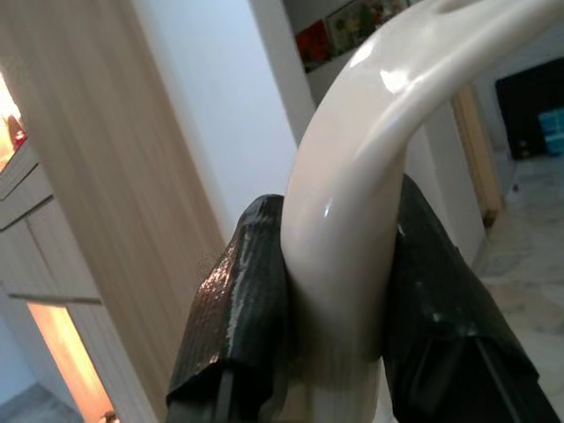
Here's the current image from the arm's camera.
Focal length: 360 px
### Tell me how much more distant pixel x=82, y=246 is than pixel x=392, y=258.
Approx. 83.4 cm.

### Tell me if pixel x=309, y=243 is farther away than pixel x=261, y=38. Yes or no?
No.

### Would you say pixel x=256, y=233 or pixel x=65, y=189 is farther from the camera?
Pixel x=65, y=189.

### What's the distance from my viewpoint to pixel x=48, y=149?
Approx. 88.2 cm.

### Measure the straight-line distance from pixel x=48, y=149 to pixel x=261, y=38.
Approx. 59.4 cm.

